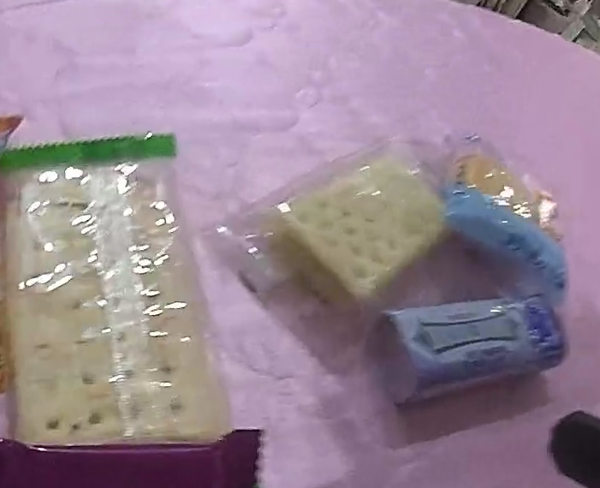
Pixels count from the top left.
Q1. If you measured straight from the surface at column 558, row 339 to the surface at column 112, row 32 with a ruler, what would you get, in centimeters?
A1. 24.0 cm

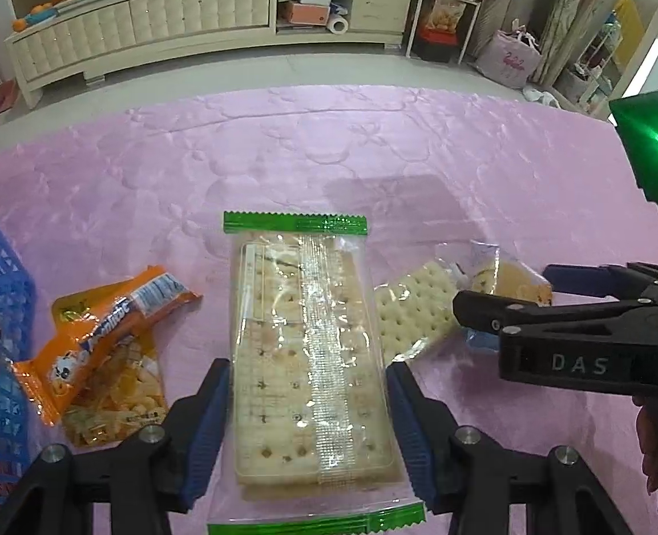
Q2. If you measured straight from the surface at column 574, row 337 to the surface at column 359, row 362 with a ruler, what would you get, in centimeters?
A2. 7.5 cm

